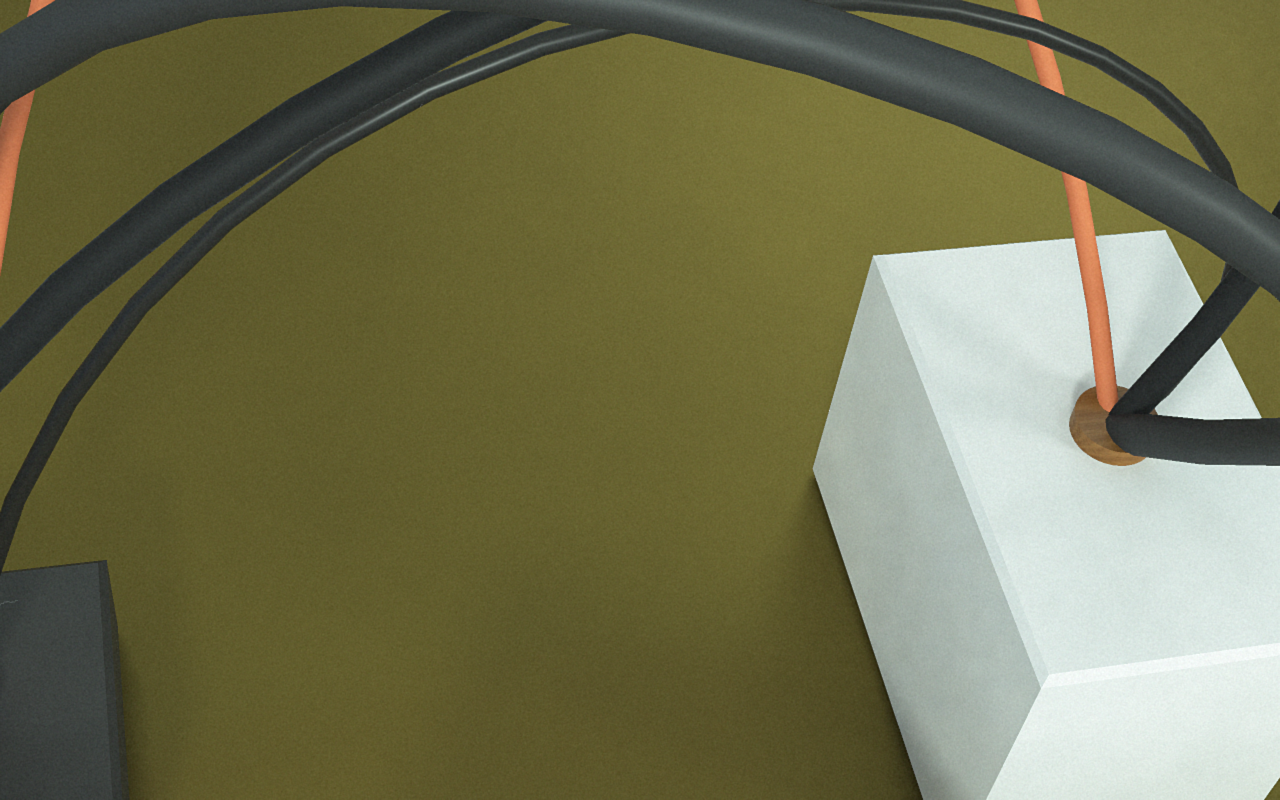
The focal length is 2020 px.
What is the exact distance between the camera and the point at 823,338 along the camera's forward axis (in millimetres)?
613

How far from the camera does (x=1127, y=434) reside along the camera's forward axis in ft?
1.524

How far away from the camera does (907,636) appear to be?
0.513 m

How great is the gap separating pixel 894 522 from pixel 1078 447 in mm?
59

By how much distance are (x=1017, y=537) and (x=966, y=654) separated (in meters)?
0.035

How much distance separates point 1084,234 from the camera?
47.0 cm

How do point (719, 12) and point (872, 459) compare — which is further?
point (872, 459)

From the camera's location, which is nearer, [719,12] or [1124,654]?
[719,12]

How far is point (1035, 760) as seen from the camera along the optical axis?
0.460 meters

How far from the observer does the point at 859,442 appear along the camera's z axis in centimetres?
53.5

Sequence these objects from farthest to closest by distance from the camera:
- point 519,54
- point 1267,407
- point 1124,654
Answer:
point 1267,407 > point 1124,654 > point 519,54

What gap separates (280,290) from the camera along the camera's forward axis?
602 mm

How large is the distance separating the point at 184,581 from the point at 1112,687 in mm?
242

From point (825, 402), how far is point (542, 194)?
116mm

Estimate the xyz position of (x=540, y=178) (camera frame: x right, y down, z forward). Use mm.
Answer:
(-32, -70, 644)

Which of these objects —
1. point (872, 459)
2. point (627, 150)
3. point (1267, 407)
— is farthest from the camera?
point (627, 150)

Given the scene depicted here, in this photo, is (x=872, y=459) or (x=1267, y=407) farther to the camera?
(x=1267, y=407)

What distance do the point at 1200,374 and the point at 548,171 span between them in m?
0.235

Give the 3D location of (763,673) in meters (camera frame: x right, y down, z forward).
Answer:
(0.033, 0.072, 0.535)

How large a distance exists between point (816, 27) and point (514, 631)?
0.287 meters

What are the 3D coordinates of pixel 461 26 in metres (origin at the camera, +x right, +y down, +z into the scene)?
(-0.027, -0.056, 0.304)

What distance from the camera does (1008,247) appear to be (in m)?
0.514

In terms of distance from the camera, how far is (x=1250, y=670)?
448mm
